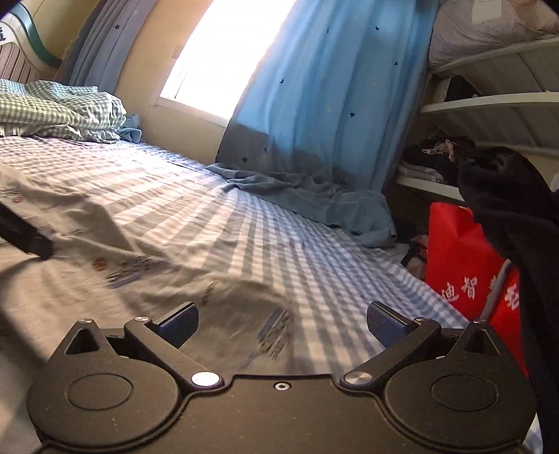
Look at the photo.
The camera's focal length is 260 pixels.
1. Tell me how far into the scene the blue curtain at <314, 115> sits, measured from the camera. Answer in millimeters. Tell me briefly.
1339 mm or so.
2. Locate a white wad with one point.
I can't spot any white wad.
3. Find a bed. Give the pixel, then the depth in millimeters.
<266, 244>, 493 mm
4. Camera-to-point <241, 229> range, in millimeters? Tell me briefly.
Approximately 512 mm.
5. Where in the image can you see a red bag?
<465, 265>
